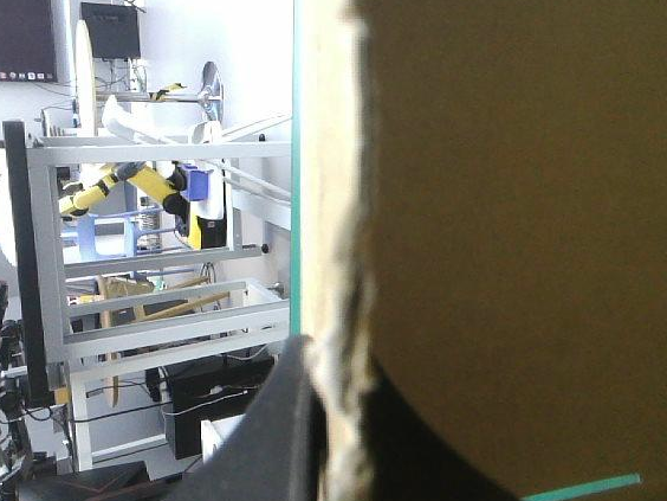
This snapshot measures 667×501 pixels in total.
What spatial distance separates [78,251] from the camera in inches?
137.46

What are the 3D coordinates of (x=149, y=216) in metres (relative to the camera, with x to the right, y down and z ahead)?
(-1.134, -0.212, 3.585)

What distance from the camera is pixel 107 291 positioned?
3042 millimetres

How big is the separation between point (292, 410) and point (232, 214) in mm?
2807

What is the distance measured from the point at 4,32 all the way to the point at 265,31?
241.1 centimetres

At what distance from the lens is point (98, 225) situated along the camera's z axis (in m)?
3.572

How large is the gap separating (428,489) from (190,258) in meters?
2.817

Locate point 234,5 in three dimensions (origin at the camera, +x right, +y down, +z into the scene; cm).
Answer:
(-47.9, -119.0, 279.1)

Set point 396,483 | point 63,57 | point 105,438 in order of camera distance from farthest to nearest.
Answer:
1. point 63,57
2. point 105,438
3. point 396,483

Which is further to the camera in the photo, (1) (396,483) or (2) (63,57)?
(2) (63,57)

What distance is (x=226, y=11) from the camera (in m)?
2.900

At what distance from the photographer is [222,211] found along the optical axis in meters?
2.819

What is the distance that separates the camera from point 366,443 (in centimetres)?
7.9

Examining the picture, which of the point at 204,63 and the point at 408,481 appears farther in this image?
the point at 204,63

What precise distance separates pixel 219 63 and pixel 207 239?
94.4 cm

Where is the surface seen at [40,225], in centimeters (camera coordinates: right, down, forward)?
(-71.5, -6.1, 142.4)

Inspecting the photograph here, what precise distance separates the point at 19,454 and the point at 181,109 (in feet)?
6.766

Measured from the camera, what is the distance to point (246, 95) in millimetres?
2802

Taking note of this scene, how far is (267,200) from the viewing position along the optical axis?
2531 mm

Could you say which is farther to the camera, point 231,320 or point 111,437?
point 111,437

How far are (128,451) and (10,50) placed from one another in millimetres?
2869

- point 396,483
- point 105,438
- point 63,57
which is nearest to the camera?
point 396,483

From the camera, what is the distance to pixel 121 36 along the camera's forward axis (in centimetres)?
417.7
